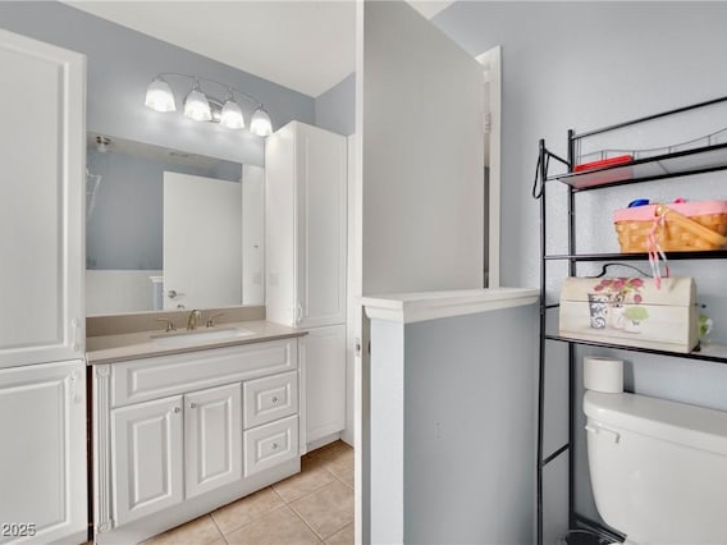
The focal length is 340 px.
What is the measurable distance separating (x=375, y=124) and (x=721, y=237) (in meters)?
0.92

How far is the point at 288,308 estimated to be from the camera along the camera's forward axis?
87.0 inches

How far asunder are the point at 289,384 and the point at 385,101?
1591mm

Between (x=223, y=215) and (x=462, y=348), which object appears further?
(x=223, y=215)

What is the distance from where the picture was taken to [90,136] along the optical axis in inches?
73.2

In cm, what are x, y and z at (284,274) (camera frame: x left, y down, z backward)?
(51, 1, -224)

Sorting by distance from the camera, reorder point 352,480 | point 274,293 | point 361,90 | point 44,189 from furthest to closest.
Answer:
1. point 274,293
2. point 352,480
3. point 44,189
4. point 361,90

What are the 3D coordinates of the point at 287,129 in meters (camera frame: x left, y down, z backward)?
(0.48, -0.91, -2.20)

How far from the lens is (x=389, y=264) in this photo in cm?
104

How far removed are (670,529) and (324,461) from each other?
5.83ft

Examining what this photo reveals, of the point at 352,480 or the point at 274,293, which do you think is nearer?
the point at 352,480

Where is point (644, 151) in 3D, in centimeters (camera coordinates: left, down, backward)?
(-89, -38, -107)

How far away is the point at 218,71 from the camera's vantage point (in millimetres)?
2277

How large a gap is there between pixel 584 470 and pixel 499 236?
909mm

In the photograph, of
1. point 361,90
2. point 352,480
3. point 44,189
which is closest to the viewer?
point 361,90

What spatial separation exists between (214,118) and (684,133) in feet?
7.67

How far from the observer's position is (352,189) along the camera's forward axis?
2.38m

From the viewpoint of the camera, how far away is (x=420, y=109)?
1.13 meters

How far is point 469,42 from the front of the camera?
1.57 metres

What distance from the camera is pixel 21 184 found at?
52.2 inches

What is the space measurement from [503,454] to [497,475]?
7 centimetres

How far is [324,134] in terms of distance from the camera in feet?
7.41

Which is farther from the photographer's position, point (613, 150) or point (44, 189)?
point (44, 189)
